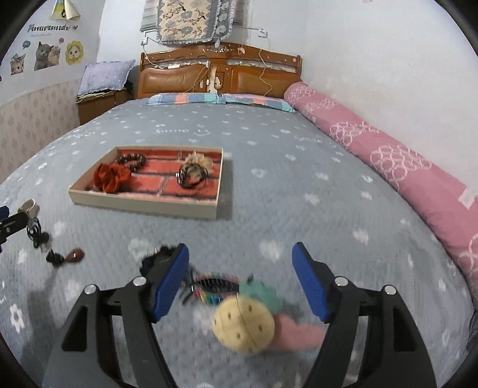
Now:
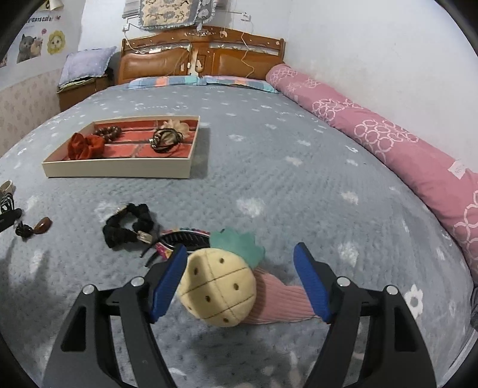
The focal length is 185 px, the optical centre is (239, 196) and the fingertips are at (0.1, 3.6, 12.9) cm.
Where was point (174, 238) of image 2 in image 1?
[207, 283]
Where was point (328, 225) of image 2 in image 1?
[338, 267]
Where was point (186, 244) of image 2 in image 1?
[218, 289]
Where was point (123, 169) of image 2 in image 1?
[153, 207]
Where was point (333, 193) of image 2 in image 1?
[346, 233]
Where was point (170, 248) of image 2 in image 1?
[204, 292]
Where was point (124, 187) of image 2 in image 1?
[154, 225]
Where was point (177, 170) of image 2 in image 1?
[204, 211]
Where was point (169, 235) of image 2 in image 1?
[204, 280]
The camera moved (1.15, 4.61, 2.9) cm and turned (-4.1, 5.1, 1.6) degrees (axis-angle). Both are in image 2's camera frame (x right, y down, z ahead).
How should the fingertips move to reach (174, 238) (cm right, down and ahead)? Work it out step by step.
Match in image 1: (207, 283)
Lens distortion: too large to triangulate
Estimated depth: about 16.7 cm
Right of the camera: about -6.3 cm
Down from the camera: about 4.1 cm
Offset = (right, down, depth) - fingertips = (-6.3, 4.1, 16.7) - (0.1, 3.6, 12.9) = (-6.4, 0.5, 3.8) cm
Is that point where the fingertips would close? no
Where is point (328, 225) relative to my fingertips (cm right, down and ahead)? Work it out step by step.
Match in image 1: (338, 267)
Lens distortion: too large to triangulate
Estimated depth: about 22.3 cm
Right of the camera: about 11.8 cm
Down from the camera: about 3.9 cm
Offset = (right, down, depth) - fingertips = (11.8, 3.9, 22.3) - (0.1, 3.6, 12.9) = (11.7, 0.3, 9.4) cm
Is that point where the fingertips would close? no
